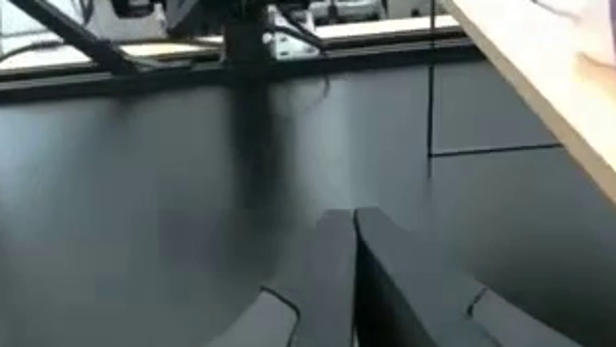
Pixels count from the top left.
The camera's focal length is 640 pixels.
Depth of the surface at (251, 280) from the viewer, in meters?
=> 0.417 meters
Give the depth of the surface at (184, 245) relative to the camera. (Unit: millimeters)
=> 455 millimeters
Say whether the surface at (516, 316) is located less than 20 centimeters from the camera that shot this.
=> yes
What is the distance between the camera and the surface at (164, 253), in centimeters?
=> 44.9 centimeters
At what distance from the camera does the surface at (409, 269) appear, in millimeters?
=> 82 millimeters
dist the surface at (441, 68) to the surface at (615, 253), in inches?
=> 13.9 inches
